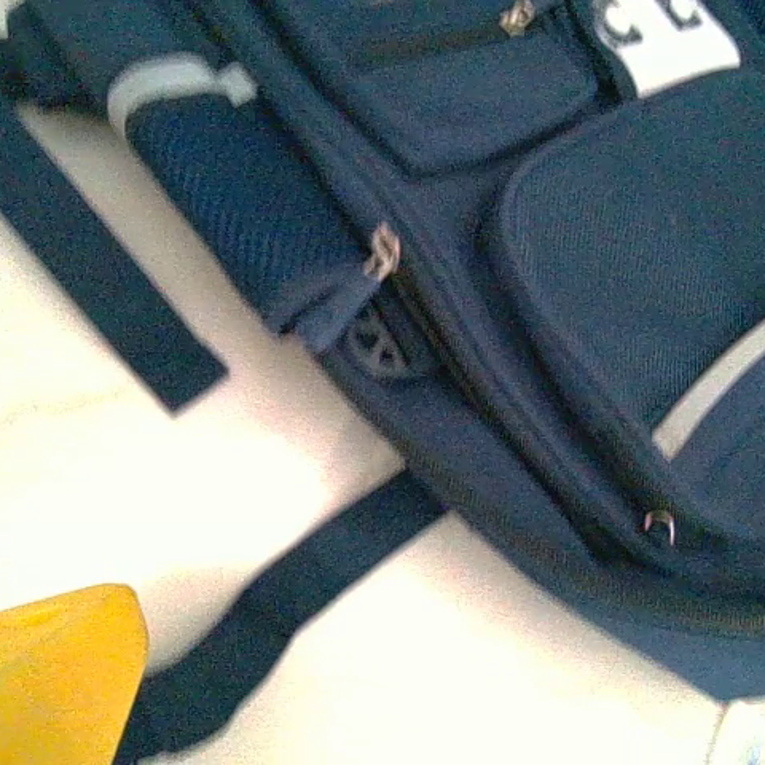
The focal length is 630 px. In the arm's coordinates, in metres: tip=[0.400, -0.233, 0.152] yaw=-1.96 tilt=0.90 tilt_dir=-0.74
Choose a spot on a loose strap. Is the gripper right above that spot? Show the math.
Loose strap: pixel (281, 614)
Spot straight below the gripper: (304, 623)
Gap right in the picture ≈ -0.008 m
Gap up in the picture ≈ 0.003 m
Picture right, in the arm's axes = (cos(yaw), sin(yaw)) = (cos(-1.96), sin(-1.96)) = (-0.379, -0.925)
Picture up, in the arm's axes = (-sin(yaw), cos(yaw)) = (0.925, -0.379)
Move = gap right × picture right + gap up × picture up = -0.008 × (-0.379, -0.925) + 0.003 × (0.925, -0.379) = (0.006, 0.006) m
Goal = tip + move = (0.400, -0.233) + (0.006, 0.006) = (0.406, -0.227) m
Length of the move = √(0.006² + 0.006²) = 0.008 m
Lined up (within 0.02 m)? 0.008 < 0.02, so yes
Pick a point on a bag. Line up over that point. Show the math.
Bag: pixel (625, 289)
Spot straight below the gripper: (304, 623)
Gap right in the picture ≈ 0.091 m
Gap up in the picture ≈ 0.108 m
Picture right, in the arm's axes = (cos(yaw), sin(yaw)) = (cos(-1.96), sin(-1.96)) = (-0.379, -0.925)
Picture up, in the arm's axes = (-sin(yaw), cos(yaw)) = (0.925, -0.379)
Move = gap right × picture right + gap up × picture up = 0.091 × (-0.379, -0.925) + 0.108 × (0.925, -0.379) = (0.065, -0.125) m
Goal = tip + move = (0.400, -0.233) + (0.065, -0.125) = (0.465, -0.358) m
Length of the move = √(0.065² + (-0.125)²) = 0.141 m
Already lined up (within 0.02 m)? 0.141 ≥ 0.02, so no
